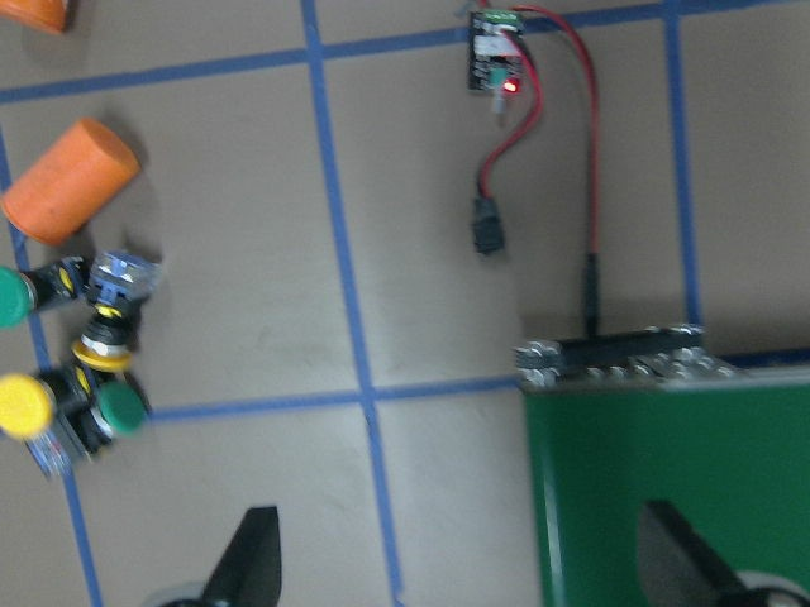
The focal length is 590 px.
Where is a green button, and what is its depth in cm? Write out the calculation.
Location: (122, 407)
Edge pixels: (100, 387), (139, 425)
Apparent size = √((139 - 100)² + (425 - 387)²) = 54 px
Real size ≈ 4.0 cm
Depth = focal length · real size / apparent size = 590 · 4.0 / 54 = 43.7 cm
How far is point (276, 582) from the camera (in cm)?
14.1
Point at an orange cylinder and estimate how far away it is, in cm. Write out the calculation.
Location: (89, 165)
Edge pixels: (21, 231), (117, 137)
Apparent size = √((117 - 21)² + (231 - 137)²) = 134 px
Real size ≈ 9.1 cm
Depth = focal length · real size / apparent size = 590 · 9.1 / 134 = 40.1 cm
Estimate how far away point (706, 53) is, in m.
0.39
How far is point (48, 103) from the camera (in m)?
0.42
